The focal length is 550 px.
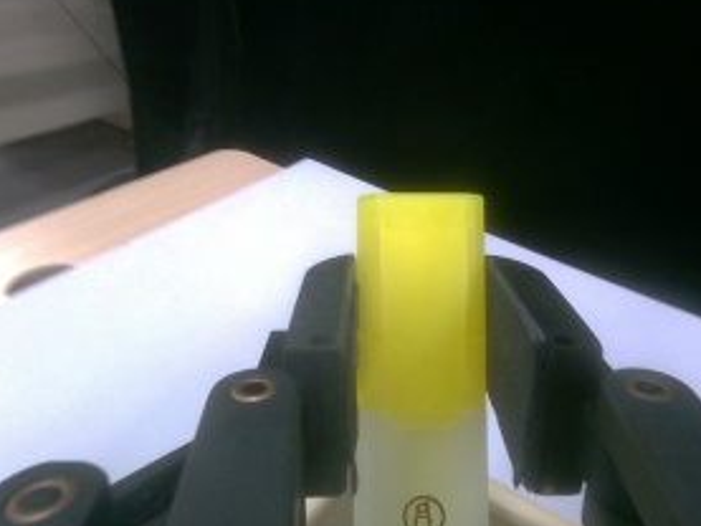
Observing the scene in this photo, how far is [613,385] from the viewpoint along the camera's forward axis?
6.7 cm

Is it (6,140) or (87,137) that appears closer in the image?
(6,140)

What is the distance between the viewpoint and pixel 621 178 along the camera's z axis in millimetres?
680

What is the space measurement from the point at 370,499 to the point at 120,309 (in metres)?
0.281

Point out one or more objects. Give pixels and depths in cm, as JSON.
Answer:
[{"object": "yellow cap", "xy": [418, 302], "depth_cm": 8.6}]

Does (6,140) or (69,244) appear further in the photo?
(6,140)

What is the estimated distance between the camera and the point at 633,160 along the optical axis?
0.665 meters

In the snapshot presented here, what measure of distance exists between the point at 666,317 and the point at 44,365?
1.280 ft

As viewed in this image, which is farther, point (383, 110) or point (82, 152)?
point (82, 152)

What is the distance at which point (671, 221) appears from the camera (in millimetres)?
658

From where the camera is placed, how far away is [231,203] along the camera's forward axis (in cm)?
43.8

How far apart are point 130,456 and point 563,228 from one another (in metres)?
0.658

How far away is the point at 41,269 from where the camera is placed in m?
0.383

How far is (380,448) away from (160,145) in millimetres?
1523

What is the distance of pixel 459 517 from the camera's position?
8.3 cm

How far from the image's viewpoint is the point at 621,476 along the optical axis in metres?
0.060

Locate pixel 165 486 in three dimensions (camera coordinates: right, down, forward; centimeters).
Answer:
(-2.2, 2.7, 6.6)

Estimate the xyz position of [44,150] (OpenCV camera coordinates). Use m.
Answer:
(-0.991, -0.365, 1.805)
